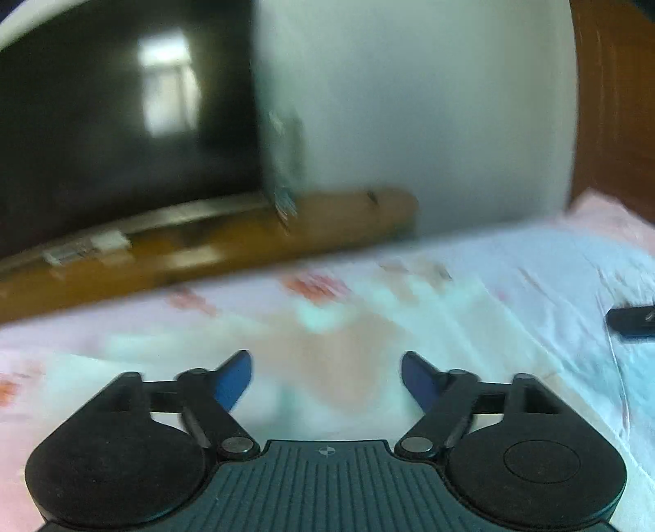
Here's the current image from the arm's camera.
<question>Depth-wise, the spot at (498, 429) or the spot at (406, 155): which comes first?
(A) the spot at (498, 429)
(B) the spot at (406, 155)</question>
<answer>(A) the spot at (498, 429)</answer>
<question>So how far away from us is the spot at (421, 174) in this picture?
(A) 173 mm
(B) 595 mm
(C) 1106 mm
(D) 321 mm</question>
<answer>(C) 1106 mm</answer>
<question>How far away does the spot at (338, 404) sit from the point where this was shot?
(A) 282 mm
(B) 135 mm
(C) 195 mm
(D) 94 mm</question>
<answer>(C) 195 mm</answer>
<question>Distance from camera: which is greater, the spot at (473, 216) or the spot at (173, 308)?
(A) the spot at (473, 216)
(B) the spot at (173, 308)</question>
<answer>(A) the spot at (473, 216)</answer>
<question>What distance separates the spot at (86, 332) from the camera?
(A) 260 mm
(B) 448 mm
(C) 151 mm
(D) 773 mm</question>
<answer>(A) 260 mm</answer>
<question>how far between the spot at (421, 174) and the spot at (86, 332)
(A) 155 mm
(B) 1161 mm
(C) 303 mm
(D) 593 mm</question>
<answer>(B) 1161 mm</answer>
